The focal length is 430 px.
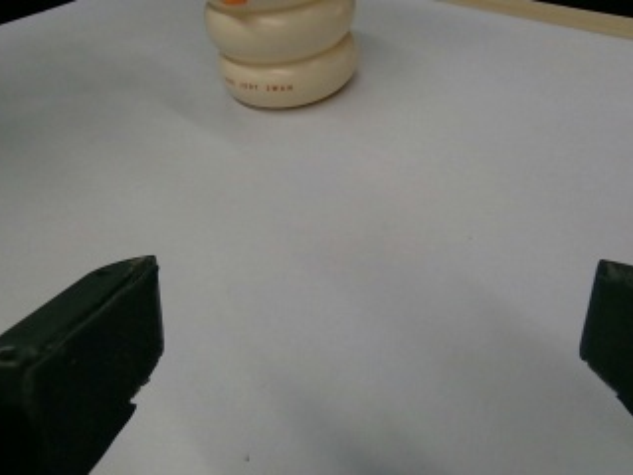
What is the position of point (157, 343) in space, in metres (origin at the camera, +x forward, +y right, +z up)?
(0.085, -0.031, -0.021)

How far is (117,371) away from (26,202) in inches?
9.85

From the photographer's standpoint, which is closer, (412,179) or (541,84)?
(412,179)

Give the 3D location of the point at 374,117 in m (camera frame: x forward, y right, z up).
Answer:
(0.282, 0.039, 0.079)

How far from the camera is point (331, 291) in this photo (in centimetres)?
19.1

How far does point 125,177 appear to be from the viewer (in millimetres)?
275

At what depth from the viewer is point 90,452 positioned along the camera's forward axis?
2.64 inches

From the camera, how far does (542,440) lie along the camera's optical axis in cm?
13.7

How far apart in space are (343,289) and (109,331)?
0.423ft

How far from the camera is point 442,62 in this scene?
1.054ft

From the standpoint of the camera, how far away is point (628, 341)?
6.9cm

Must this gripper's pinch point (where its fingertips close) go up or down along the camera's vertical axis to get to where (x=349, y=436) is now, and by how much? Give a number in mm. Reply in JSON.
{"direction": "down", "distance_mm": 62}

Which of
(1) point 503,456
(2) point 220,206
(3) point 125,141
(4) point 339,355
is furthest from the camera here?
(3) point 125,141

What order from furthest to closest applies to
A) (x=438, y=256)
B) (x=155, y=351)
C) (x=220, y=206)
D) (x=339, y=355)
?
(x=220, y=206) > (x=438, y=256) > (x=339, y=355) > (x=155, y=351)

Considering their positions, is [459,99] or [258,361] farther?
[459,99]

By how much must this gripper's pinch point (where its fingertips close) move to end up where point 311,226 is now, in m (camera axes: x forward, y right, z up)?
(0.109, -0.014, 0.012)

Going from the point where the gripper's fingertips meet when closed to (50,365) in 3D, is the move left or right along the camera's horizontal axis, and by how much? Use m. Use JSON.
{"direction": "left", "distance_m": 0.048}

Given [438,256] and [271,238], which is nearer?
[438,256]

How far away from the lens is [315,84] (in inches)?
11.27

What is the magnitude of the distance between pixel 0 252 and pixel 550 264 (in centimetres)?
28.3

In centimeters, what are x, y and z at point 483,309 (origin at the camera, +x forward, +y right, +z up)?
(17.3, 6.8, -2.9)

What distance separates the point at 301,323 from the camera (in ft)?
0.599

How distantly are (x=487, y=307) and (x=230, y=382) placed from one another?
107 mm

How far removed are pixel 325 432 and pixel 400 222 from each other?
106 mm

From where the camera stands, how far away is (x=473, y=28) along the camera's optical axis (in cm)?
35.4

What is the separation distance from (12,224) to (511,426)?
28.0 centimetres

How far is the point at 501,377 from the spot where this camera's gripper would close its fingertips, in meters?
0.082
